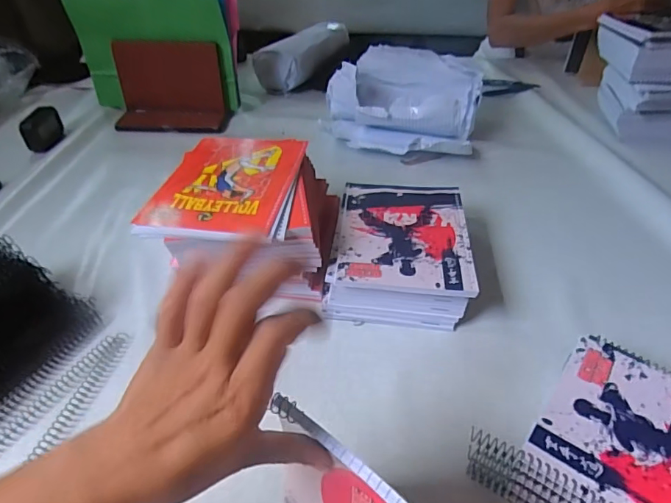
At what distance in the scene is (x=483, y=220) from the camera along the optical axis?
650 millimetres

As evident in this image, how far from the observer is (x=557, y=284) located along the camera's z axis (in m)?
0.57

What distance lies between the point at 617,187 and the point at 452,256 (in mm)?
348

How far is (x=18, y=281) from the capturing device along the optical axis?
0.49 meters

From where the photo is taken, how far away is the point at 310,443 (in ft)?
0.89

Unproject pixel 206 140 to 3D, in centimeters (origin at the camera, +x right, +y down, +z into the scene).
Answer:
(-17.1, -14.6, 62.1)

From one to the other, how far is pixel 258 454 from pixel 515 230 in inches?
19.50

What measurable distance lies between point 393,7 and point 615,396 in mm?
2231

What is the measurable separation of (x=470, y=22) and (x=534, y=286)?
2.05 metres

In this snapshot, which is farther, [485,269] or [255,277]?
[485,269]

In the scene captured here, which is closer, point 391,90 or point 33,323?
point 33,323

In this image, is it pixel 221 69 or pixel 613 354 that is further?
pixel 221 69

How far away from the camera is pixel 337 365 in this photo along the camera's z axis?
474 millimetres

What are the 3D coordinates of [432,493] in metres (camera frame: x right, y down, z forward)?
(0.079, 0.197, 0.383)

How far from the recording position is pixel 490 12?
1.11 meters

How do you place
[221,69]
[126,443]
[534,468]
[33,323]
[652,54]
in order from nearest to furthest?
[126,443], [534,468], [33,323], [652,54], [221,69]

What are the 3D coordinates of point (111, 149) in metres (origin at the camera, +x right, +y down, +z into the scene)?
(-0.391, -0.178, 0.820)

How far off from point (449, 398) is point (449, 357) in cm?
5.0

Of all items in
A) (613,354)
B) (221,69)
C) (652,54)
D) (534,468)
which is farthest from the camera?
(221,69)

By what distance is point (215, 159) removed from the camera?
0.58 metres

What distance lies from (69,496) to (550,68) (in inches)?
47.77

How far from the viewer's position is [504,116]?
0.92 meters

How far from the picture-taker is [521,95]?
989mm
